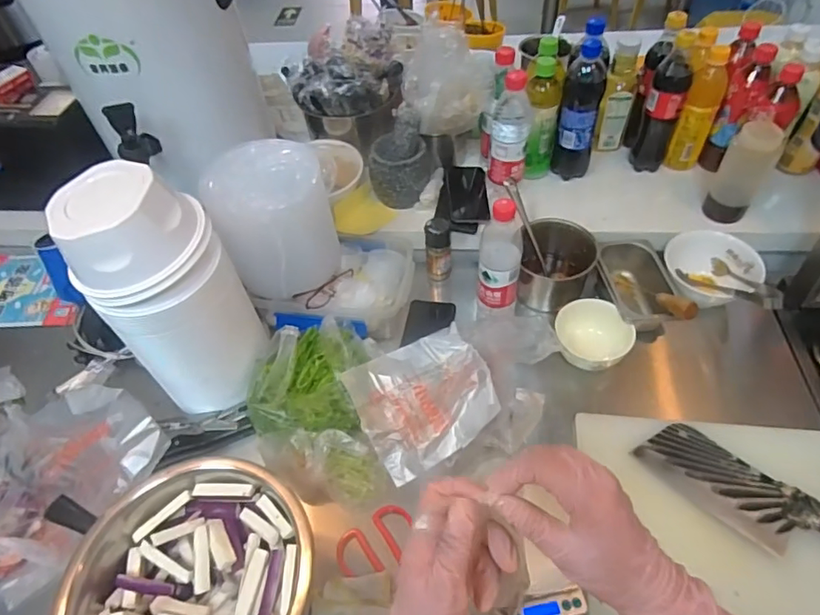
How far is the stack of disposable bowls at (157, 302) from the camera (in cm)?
68.1
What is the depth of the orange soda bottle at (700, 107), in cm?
90.3
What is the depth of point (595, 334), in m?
0.768
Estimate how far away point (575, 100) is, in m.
0.867
